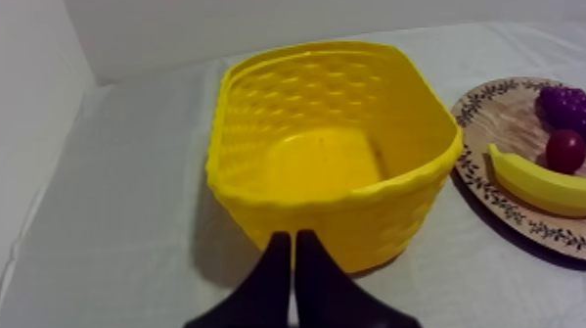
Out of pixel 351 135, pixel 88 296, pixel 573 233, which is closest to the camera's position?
pixel 573 233

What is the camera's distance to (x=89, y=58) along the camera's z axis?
634 mm

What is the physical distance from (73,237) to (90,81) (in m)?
0.394

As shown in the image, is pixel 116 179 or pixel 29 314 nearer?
pixel 29 314

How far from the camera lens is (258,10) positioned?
0.631 m

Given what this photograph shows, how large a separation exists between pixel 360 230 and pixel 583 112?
0.337 metres

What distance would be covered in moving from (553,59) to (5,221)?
2.892 feet

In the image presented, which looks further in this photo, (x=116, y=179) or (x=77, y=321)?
(x=116, y=179)

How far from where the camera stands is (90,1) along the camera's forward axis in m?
0.565

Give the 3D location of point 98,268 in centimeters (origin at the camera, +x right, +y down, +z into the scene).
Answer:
(-20.1, 10.9, 34.5)

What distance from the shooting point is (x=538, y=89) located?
464 millimetres

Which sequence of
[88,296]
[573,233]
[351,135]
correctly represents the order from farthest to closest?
[351,135] > [88,296] > [573,233]

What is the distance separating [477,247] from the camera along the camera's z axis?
1.023ft

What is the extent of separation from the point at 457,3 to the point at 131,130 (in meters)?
0.642

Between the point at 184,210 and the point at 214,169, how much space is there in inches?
5.84

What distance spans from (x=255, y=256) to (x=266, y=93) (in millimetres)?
186

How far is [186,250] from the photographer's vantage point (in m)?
0.352

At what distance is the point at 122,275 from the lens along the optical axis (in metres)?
0.336

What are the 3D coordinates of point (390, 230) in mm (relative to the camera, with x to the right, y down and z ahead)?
(72, 49, 269)

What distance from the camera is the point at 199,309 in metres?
0.301

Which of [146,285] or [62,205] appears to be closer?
[146,285]

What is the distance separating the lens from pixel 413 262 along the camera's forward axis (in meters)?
0.312

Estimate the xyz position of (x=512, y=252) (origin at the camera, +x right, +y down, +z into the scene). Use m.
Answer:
(0.202, 0.081, 0.300)
